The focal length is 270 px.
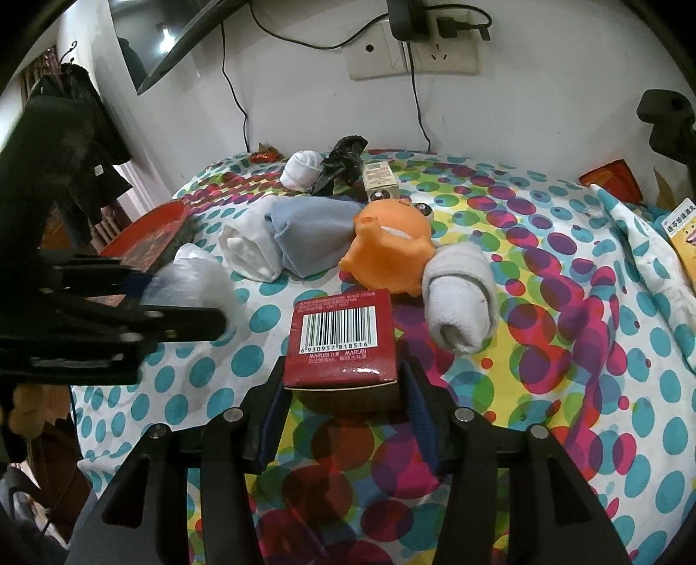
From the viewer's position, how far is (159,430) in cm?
6.1

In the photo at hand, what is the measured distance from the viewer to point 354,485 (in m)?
0.10

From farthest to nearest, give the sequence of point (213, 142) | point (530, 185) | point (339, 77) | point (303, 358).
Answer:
1. point (213, 142)
2. point (339, 77)
3. point (530, 185)
4. point (303, 358)

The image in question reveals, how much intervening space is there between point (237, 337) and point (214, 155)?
0.60 m

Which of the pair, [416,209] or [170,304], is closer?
[170,304]

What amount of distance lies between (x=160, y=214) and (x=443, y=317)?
49.0cm

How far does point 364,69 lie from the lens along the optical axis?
0.25 m

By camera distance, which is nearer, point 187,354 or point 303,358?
point 303,358

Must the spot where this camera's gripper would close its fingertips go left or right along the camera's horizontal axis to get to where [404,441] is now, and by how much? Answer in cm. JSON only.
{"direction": "right", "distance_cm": 2.5}

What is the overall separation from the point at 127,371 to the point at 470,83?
0.37 meters

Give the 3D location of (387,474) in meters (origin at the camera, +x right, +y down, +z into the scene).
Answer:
(0.018, 0.080, 0.098)

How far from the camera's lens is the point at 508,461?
6.0 cm

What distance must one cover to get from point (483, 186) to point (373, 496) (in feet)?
0.90

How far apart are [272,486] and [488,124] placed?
1.250 feet

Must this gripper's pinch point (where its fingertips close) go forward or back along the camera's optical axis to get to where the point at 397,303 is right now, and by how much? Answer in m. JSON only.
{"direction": "forward", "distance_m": 0.033}

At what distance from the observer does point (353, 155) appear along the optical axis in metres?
0.23

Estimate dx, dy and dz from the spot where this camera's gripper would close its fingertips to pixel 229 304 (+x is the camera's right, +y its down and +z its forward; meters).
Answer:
(-0.068, -0.031, 0.012)

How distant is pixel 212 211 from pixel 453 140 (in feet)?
1.16

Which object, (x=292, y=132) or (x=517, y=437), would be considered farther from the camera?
(x=292, y=132)

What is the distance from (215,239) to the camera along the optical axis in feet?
0.94

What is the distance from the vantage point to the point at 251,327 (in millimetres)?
178

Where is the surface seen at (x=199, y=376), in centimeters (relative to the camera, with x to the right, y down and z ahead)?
(-10.3, 5.6, 15.9)

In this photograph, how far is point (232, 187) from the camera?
0.40 m

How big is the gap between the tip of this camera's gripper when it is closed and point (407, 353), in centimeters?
3.3

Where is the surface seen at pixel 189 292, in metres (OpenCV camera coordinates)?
(-0.084, -0.001, 0.126)

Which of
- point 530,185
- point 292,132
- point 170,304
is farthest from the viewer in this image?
point 292,132

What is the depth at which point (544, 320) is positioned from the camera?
12.6cm
